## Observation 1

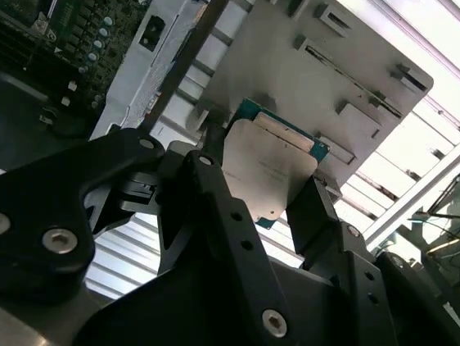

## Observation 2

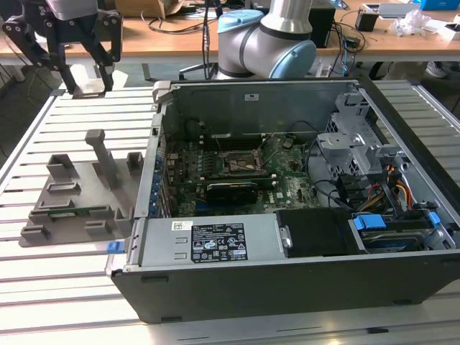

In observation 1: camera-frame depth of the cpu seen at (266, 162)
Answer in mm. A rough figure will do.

approximately 145 mm

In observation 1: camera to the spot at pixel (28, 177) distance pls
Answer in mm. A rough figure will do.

approximately 76 mm

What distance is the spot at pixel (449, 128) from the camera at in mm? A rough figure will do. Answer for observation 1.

approximately 392 mm

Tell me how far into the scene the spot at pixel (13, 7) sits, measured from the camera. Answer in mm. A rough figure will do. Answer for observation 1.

approximately 330 mm

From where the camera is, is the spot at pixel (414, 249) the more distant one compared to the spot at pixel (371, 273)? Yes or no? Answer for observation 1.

yes

